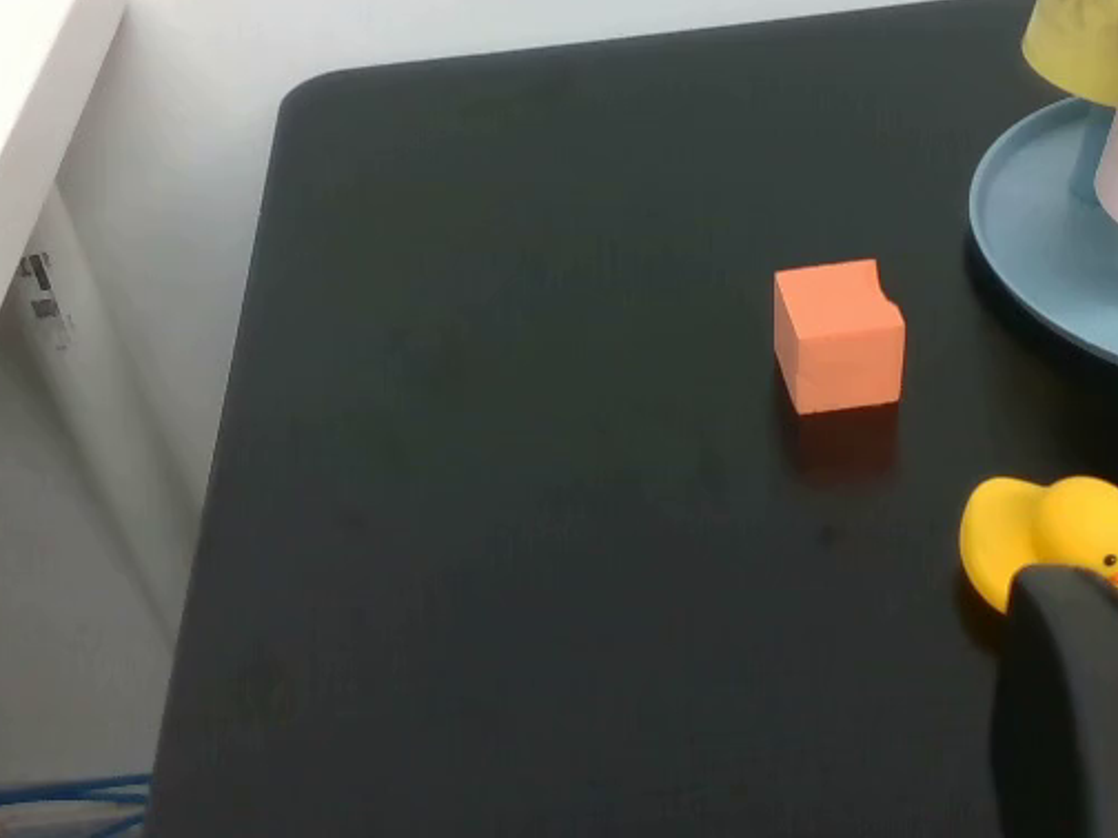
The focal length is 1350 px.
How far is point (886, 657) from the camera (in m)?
0.432
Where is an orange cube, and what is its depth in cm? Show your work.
Location: (837, 322)
Edges: (830, 264), (848, 407)
Apparent span = sqrt((848 - 830)^2 + (407 - 264)^2) = 144 px
Real span ≈ 5.7 cm
Depth = focal length * real span / apparent span = 1350 * 5.7 / 144 = 53.4 cm
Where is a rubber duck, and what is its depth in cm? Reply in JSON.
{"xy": [1079, 522], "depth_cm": 42.3}
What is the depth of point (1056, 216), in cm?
60.1
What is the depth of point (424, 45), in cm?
78.8
